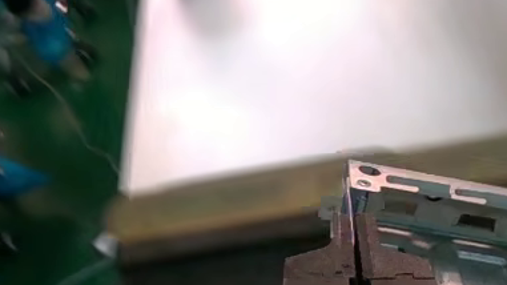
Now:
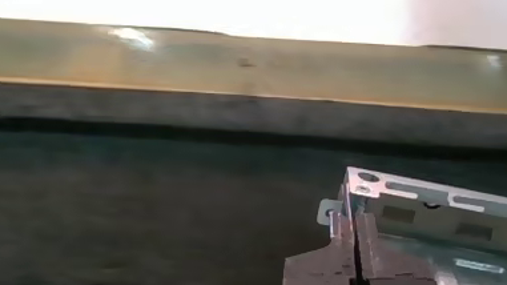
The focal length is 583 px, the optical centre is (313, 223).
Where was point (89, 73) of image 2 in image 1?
[310, 200]
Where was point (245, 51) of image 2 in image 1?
[411, 160]
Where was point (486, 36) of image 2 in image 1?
out of view
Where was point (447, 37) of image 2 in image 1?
out of view
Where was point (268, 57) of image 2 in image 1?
[428, 161]
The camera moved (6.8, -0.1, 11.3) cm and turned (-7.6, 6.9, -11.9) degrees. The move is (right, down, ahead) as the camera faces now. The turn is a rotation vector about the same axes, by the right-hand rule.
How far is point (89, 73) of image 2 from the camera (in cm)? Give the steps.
Same point in image 1: (310, 200)
Lens distortion: small
Without the rotation = (310, 200) rotated by (7.6, -6.9, 11.9) degrees = (252, 114)
Parallax in x = 252 - 89 = 163 px
Pixels from centre = 252 - 313 = -61 px
Depth = (focal length * move right - pixels from centre * move ahead) / parallax = (583 * 6.8 - (-61) * 11.3) / 163 = (3964.4 - (-689.3)) / 163 = 4653.7 / 163 = 28.6 cm
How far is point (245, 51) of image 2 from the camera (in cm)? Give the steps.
Same point in image 1: (411, 160)
Lens distortion: small
Without the rotation = (411, 160) rotated by (7.6, -6.9, 11.9) degrees = (361, 97)
Parallax in x = 361 - 245 = 116 px
Pixels from centre = 361 - 313 = 48 px
Depth = (focal length * move right - pixels from centre * move ahead) / parallax = (583 * 6.8 - 48 * 11.3) / 116 = (3964.4 - 542.4) / 116 = 3422 / 116 = 29.5 cm
